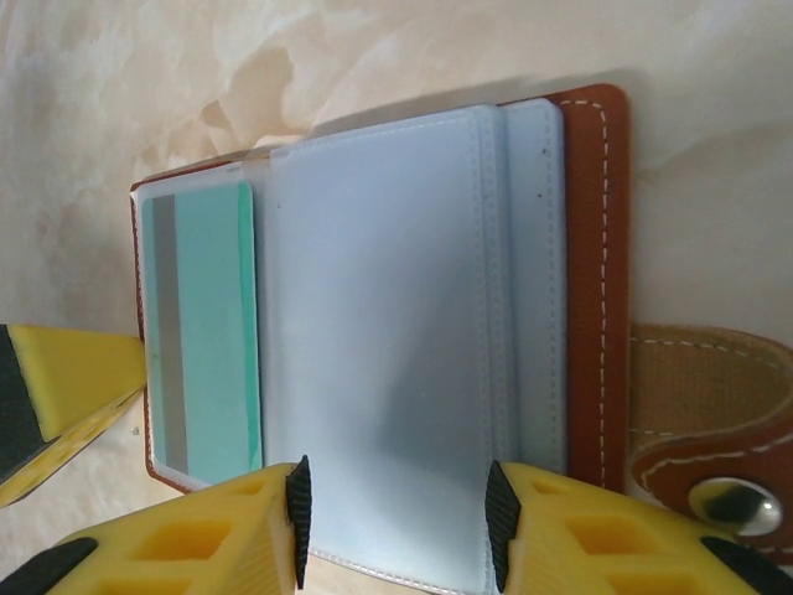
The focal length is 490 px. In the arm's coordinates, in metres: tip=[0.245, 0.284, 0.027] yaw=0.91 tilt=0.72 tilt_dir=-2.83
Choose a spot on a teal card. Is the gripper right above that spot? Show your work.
Teal card: pixel (205, 336)
Going straight down, the gripper lands at: (427, 469)
Gap right in the image ~ -0.074 m
Gap up in the image ~ 0.022 m
Image right, in the arm's axes = (cos(yaw), sin(yaw)) = (cos(0.91), sin(0.91)) = (0.614, 0.790)
Image up, in the arm's axes = (-sin(yaw), cos(yaw)) = (-0.790, 0.614)
Move = gap right * image right + gap up * image up = -0.074 * (0.614, 0.790) + 0.022 * (-0.790, 0.614) = (-0.063, -0.045) m
Target = tip + move = (0.245, 0.284) + (-0.063, -0.045) = (0.182, 0.239) m
Length of the move = sqrt((-0.063)**2 + (-0.045)**2) = 0.077 m
Lined up (within 0.02 m)? 0.077 >= 0.02, so no
